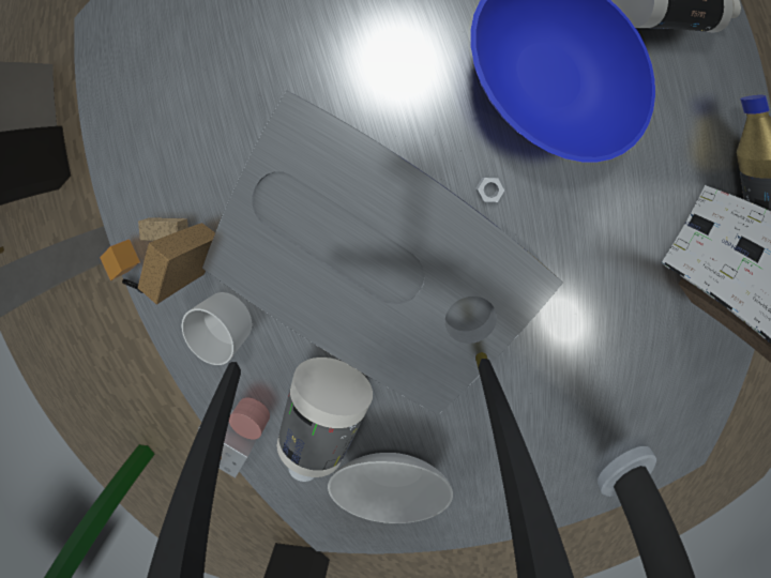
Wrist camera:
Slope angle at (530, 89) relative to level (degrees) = 0
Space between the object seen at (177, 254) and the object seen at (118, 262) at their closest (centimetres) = 6.9
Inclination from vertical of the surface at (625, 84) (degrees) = 33
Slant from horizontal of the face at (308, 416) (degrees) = 17
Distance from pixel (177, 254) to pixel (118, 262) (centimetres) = 11.7
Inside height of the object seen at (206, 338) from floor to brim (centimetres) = 3.1
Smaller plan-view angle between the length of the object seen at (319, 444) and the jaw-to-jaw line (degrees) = 69
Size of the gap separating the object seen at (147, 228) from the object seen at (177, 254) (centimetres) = 0.7
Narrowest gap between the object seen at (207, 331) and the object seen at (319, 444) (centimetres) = 5.2
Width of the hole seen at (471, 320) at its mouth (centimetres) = 3.6
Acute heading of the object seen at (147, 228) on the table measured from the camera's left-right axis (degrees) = 5
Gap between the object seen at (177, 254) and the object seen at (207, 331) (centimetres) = 1.8
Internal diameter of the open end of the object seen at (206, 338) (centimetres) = 5.0
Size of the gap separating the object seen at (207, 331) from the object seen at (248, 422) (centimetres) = 6.7
